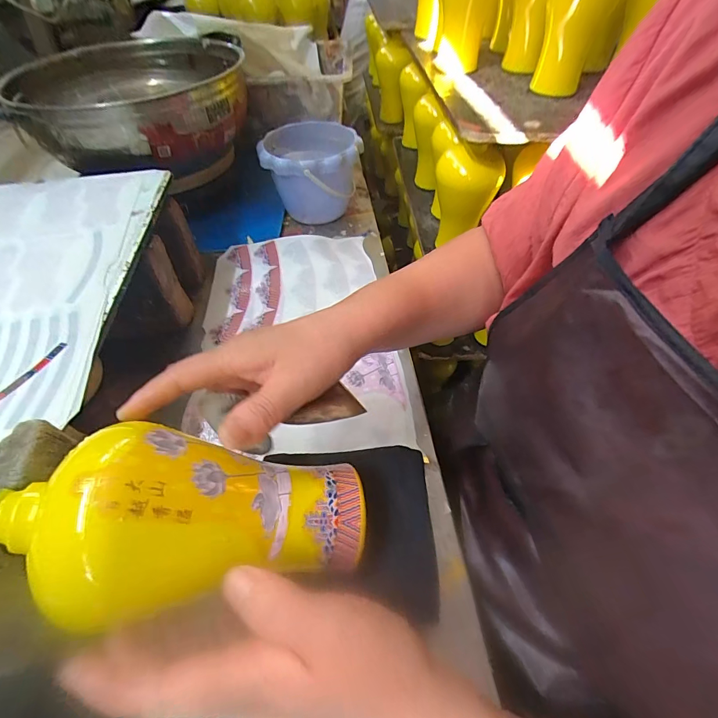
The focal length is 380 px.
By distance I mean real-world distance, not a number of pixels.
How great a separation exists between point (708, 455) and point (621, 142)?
0.159 m

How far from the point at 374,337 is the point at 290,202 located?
433 millimetres

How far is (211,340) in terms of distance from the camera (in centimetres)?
46.9

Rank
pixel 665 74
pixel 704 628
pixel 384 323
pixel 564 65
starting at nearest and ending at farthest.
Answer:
pixel 704 628, pixel 665 74, pixel 384 323, pixel 564 65

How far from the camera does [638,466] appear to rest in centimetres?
17.2

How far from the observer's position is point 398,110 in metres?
1.321

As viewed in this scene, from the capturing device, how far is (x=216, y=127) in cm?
53.4

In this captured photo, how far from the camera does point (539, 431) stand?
0.220m

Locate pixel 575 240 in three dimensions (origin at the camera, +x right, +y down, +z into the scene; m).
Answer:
(0.130, -0.071, 0.224)

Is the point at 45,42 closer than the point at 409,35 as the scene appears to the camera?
Yes

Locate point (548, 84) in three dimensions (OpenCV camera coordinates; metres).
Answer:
(0.290, -0.419, 0.574)

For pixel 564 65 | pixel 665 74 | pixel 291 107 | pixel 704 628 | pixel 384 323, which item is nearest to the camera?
pixel 704 628

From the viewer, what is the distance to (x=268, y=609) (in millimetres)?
166

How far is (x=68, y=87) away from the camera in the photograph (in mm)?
654

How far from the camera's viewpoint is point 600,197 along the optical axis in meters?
0.211

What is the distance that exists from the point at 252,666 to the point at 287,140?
0.679 meters

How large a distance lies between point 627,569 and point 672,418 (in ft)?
0.243

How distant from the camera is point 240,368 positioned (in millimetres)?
232

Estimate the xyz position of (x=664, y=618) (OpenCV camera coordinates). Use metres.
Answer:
(0.134, 0.114, 0.165)

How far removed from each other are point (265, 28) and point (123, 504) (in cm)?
84.6

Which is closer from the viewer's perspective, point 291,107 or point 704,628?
point 704,628

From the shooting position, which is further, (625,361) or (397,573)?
(397,573)

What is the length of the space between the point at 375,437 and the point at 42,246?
38.9 cm
